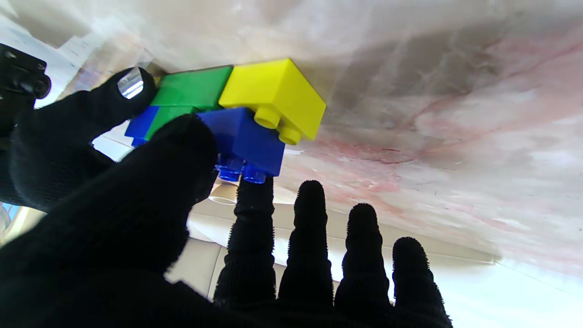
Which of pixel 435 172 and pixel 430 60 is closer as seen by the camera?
pixel 430 60

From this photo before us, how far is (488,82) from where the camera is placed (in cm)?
7.8

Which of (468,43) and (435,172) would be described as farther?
(435,172)

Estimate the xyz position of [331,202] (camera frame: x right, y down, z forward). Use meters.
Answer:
(0.066, 0.063, 0.450)

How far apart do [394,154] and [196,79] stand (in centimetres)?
11.9

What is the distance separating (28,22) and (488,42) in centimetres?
22.6

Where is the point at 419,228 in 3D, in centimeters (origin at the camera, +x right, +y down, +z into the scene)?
(19.2, 9.2, 38.3)

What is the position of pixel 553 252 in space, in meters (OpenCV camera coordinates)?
(0.266, 0.087, 0.251)

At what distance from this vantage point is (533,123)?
3.51 inches

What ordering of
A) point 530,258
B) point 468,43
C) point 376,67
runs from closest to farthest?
1. point 468,43
2. point 376,67
3. point 530,258

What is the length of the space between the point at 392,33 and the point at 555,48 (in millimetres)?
40

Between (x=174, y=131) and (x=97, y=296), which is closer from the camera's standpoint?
(x=97, y=296)

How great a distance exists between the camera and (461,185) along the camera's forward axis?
6.45 inches

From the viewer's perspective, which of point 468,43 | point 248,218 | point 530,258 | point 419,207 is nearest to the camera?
point 468,43

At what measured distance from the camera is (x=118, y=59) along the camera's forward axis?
0.149 meters

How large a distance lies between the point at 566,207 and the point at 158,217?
211 millimetres

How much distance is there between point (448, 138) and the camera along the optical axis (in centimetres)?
11.7

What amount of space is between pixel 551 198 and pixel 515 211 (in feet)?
0.136

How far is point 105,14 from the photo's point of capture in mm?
108

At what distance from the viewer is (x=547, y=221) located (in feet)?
0.568

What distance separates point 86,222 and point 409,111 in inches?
4.49

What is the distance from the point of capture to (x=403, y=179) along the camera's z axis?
7.43 inches

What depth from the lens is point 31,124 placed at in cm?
11.9
